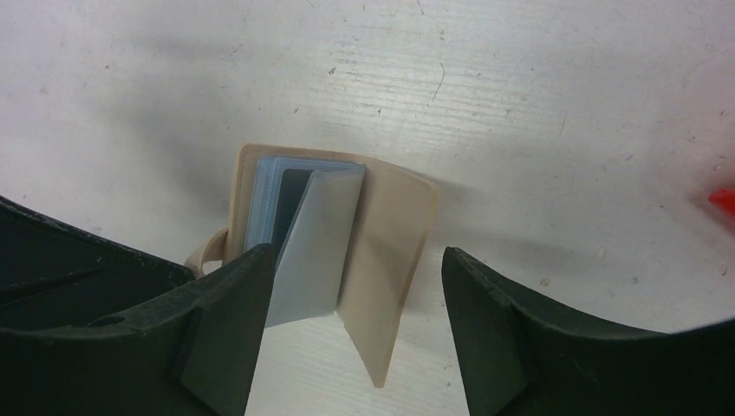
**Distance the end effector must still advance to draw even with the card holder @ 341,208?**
Looks like 4.9 centimeters.

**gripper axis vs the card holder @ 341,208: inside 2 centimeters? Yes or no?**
No.

